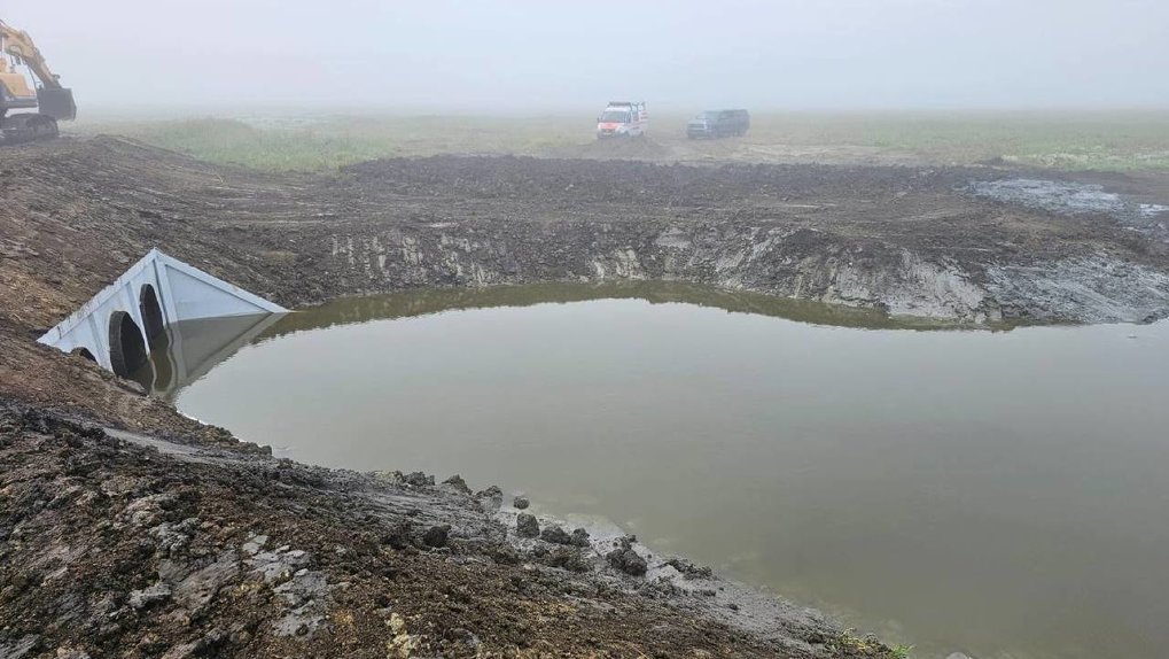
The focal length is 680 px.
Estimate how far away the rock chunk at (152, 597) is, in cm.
417.6
